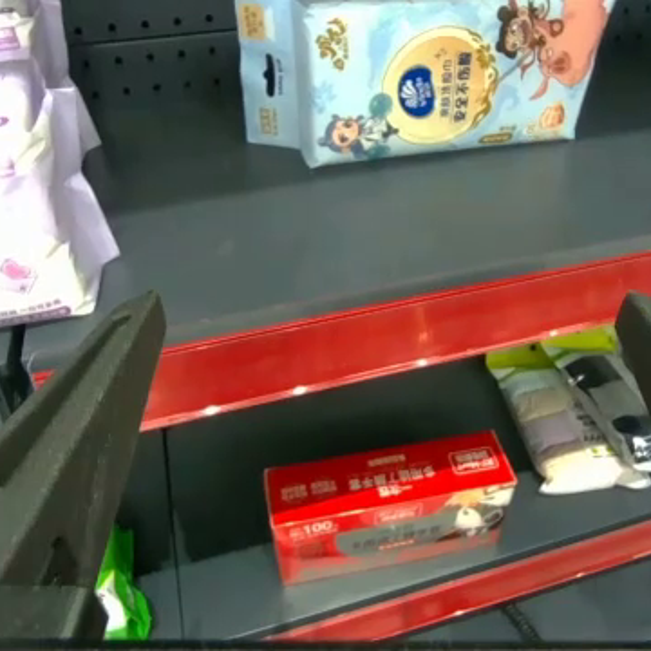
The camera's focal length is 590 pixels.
What distance is the red box at x=387, y=503 from the camera at? Roughly is fine.
551 mm

How long is it, the red box at x=387, y=503? Roughly is fine.
238 mm

